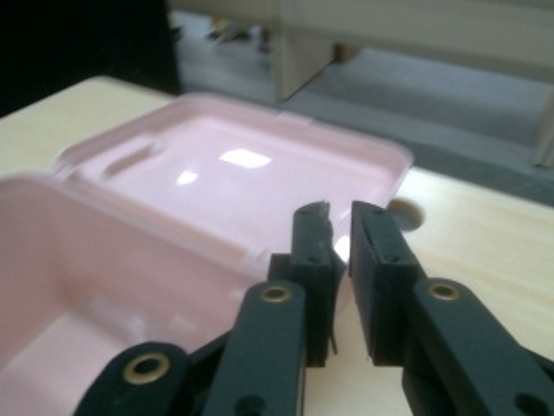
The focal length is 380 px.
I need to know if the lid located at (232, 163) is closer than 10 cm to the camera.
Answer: No.
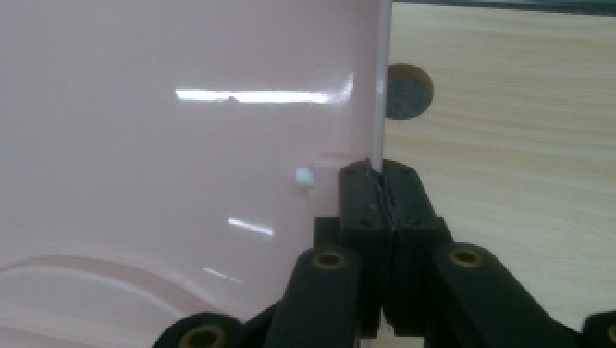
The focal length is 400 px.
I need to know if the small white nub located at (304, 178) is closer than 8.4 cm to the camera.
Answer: No.
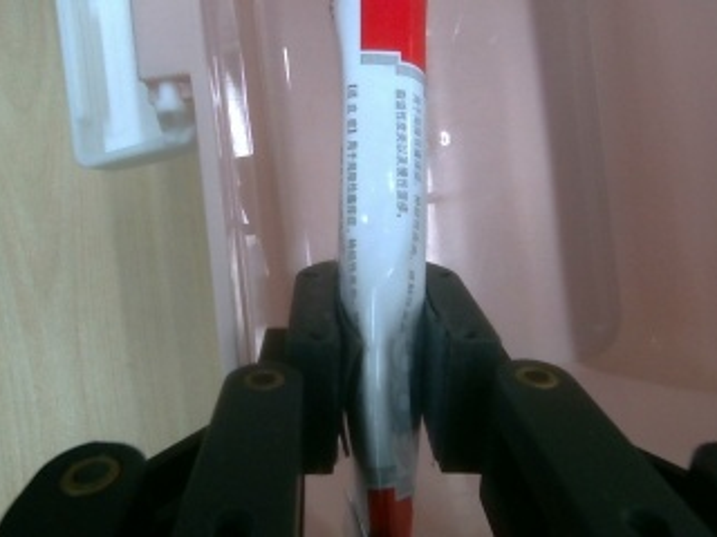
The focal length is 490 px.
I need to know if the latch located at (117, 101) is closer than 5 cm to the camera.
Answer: No.
